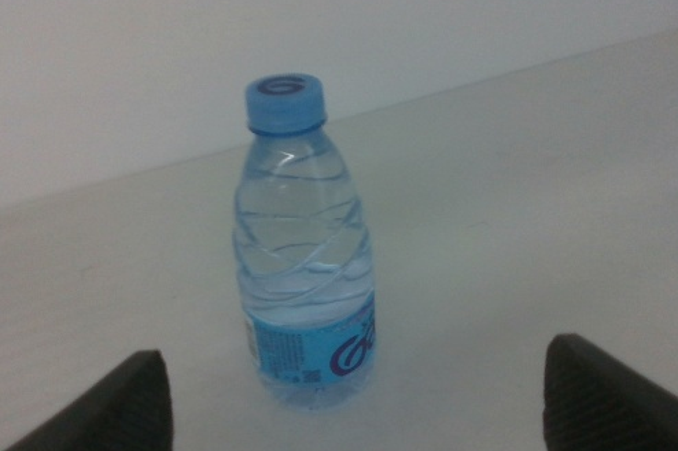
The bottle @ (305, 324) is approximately 6.1cm in width.
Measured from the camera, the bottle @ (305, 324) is 27.7cm away.
